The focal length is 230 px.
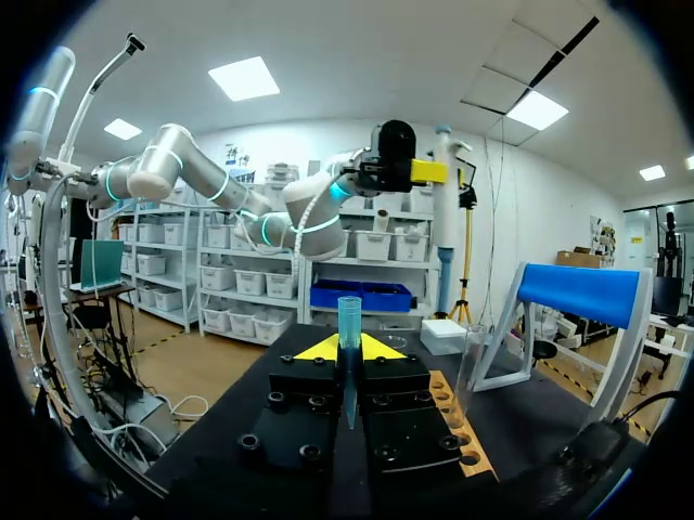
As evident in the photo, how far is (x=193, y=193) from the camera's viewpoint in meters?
2.09

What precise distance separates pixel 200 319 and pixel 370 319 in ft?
5.97

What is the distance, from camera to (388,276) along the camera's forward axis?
242.4 cm

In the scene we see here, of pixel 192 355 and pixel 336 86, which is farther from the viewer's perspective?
pixel 336 86

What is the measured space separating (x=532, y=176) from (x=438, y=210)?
3.35 metres

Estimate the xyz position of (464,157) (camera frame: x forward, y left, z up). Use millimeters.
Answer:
(2364, -1374, 1167)

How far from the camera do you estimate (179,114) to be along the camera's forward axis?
1.93 metres

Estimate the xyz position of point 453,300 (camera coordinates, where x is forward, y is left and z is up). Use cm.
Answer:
(233.5, -113.9, -52.5)

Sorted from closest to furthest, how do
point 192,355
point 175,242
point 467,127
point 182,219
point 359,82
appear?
point 192,355
point 359,82
point 175,242
point 467,127
point 182,219

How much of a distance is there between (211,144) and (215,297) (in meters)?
2.11

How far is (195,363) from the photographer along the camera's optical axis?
1.45m

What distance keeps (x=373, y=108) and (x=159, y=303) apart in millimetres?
3532

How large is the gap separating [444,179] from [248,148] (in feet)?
9.74

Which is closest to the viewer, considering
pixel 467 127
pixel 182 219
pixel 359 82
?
pixel 359 82

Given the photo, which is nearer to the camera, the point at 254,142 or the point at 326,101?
the point at 326,101

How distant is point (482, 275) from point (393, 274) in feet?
3.52

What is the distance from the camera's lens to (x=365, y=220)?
229.7cm

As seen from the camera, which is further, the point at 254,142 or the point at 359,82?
the point at 254,142

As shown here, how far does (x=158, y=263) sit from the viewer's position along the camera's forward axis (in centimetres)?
226.2

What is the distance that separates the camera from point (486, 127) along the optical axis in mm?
2132

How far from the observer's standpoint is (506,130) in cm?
205.2

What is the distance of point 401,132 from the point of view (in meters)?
0.30

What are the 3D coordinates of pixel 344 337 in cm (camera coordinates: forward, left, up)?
(10.4, 0.3, -4.0)
